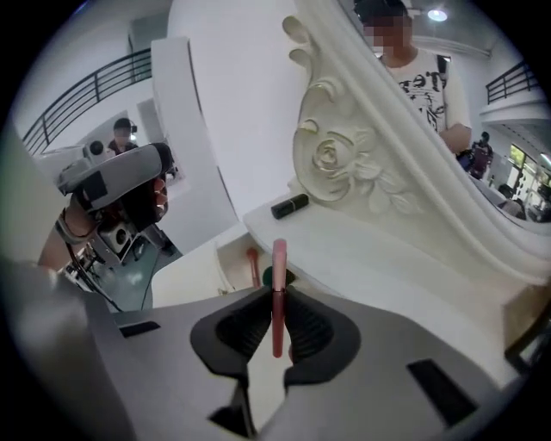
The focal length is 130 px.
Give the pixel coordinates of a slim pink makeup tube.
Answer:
(278, 285)

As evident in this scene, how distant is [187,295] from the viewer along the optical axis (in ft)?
0.72

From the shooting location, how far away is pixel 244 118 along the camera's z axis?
359mm

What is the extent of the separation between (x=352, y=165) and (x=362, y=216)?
7.9 cm

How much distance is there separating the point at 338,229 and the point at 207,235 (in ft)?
3.81

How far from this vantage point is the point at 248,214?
25.4 cm

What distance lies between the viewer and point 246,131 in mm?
390

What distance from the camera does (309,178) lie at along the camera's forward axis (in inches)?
8.92

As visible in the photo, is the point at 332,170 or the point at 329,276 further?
the point at 332,170

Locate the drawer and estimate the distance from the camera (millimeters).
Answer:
(225, 258), 236 millimeters

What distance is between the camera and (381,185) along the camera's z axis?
5.45 inches

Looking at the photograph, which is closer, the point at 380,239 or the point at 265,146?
the point at 380,239

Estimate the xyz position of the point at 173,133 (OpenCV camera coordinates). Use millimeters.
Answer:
(-683, -576, 623)

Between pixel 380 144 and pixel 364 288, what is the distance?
0.16 meters

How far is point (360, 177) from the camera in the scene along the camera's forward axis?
0.16 metres

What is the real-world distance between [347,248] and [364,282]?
0.162 ft

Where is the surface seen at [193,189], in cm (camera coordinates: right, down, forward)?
(-63.2, -23.7, 86.5)

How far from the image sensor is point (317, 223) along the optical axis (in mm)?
203

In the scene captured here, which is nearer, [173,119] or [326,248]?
[326,248]
